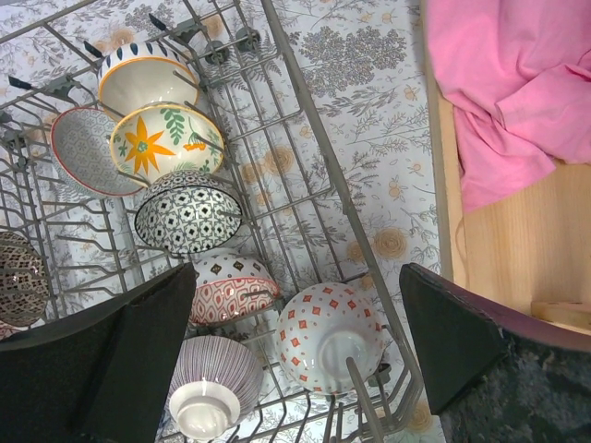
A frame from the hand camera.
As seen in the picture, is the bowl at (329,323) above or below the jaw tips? below
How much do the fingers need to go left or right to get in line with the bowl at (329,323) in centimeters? right by 3.1
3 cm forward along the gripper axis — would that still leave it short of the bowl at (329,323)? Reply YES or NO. YES
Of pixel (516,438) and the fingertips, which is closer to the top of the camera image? the fingertips
